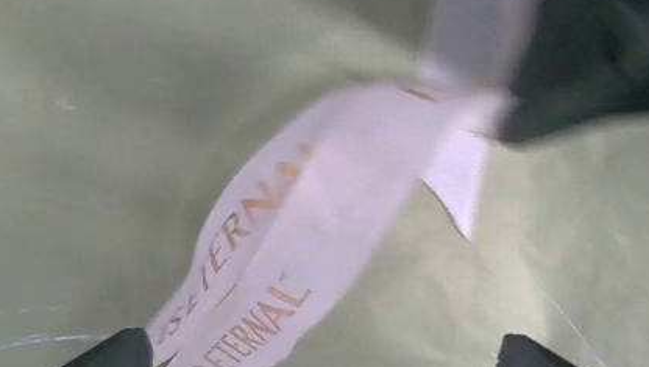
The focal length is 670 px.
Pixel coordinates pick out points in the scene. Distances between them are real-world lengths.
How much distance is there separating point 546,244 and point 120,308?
5.14 inches

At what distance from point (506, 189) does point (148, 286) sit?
0.11 meters

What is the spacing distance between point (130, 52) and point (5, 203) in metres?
0.06

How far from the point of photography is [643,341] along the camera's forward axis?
196 millimetres

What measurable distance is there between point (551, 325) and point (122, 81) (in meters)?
0.15

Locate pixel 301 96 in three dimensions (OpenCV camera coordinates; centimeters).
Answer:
(-0.6, -2.4, 19.5)

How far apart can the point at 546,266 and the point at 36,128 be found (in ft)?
0.50

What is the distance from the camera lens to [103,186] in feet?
0.64

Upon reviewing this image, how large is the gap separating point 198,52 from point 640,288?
0.14m

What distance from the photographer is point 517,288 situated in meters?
0.20

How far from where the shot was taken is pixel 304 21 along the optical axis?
0.19 metres

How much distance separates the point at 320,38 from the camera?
193 mm

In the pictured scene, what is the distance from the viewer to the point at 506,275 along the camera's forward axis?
8.01 inches

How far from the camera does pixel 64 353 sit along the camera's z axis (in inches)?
8.34

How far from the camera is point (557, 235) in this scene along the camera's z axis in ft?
0.65

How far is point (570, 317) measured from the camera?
20.3cm

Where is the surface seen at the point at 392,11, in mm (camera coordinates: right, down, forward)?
(19, -47, 191)

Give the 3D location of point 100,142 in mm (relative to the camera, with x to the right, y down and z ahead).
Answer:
(-63, -11, 192)
